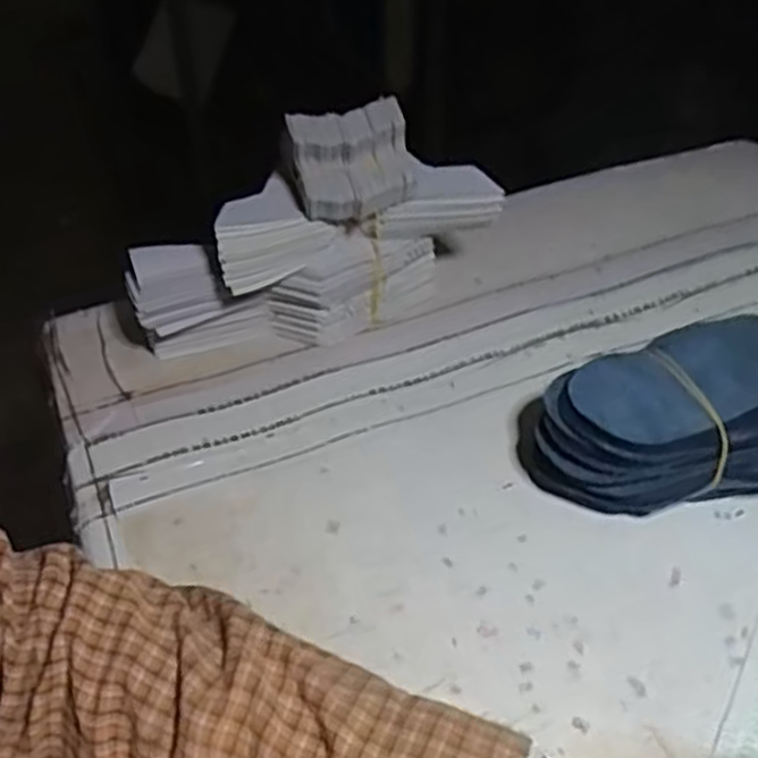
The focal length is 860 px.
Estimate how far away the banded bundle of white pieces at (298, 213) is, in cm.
53.9
